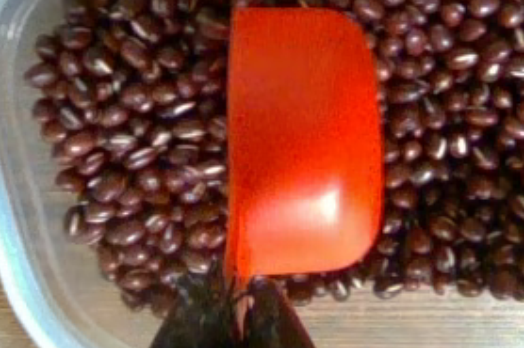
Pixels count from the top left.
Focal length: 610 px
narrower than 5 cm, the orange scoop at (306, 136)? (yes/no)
yes

